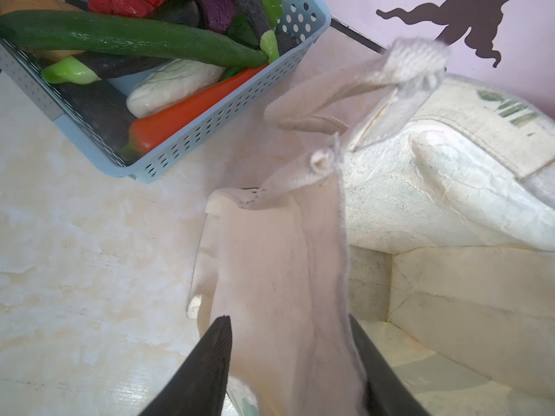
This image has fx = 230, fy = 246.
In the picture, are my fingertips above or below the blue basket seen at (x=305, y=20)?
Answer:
below
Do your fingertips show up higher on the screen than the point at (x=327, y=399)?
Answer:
yes
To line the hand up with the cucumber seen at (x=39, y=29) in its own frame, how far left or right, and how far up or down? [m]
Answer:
0.192 metres left; 0.117 metres up
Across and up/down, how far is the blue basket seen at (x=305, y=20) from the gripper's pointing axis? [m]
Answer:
0.033 metres right; 0.144 metres up
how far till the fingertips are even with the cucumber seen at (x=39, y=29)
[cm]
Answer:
16.3 centimetres
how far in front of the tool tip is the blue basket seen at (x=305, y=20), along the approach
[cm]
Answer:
29.9 centimetres
